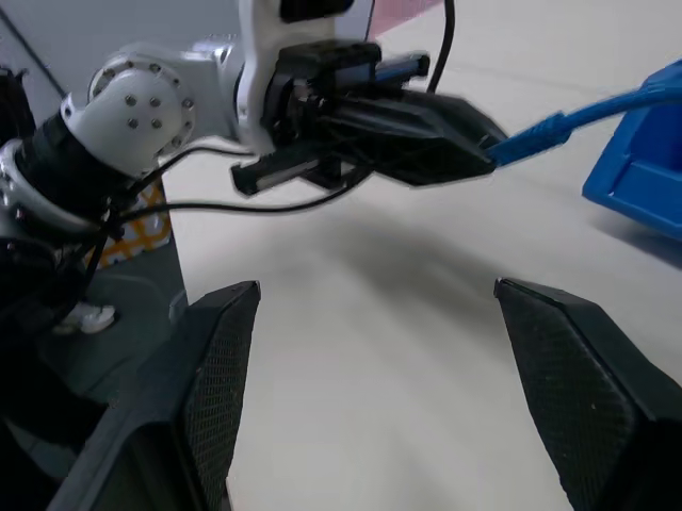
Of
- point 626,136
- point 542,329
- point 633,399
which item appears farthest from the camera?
point 626,136

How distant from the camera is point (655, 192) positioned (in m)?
0.207

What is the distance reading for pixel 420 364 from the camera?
0.729 feet

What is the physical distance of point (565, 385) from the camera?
73mm

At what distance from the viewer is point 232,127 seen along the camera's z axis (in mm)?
234

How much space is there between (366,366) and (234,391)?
0.525ft

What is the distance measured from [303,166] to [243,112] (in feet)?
0.138

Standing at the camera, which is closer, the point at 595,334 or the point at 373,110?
the point at 595,334

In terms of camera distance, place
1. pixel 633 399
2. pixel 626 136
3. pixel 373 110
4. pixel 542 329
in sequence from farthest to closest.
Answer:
pixel 626 136, pixel 373 110, pixel 542 329, pixel 633 399

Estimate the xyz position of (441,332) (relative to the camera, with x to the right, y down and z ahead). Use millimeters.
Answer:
(58, 43, 232)

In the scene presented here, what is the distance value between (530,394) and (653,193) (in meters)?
0.178

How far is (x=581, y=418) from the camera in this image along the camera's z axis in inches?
2.69

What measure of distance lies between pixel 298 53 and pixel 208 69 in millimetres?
69

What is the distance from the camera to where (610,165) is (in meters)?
0.222

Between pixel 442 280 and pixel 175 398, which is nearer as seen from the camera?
pixel 175 398

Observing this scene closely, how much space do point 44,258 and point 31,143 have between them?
0.066m

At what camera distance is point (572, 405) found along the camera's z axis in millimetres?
71

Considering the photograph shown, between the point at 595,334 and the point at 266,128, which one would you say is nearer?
the point at 595,334

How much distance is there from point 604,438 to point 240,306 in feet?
0.220

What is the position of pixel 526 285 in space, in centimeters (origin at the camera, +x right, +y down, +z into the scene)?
(4.2, 0.7, 9.3)

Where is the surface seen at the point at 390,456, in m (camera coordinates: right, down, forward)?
(0.024, 0.091, 0.191)

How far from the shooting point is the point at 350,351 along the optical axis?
24.3 centimetres

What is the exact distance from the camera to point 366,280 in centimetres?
27.9
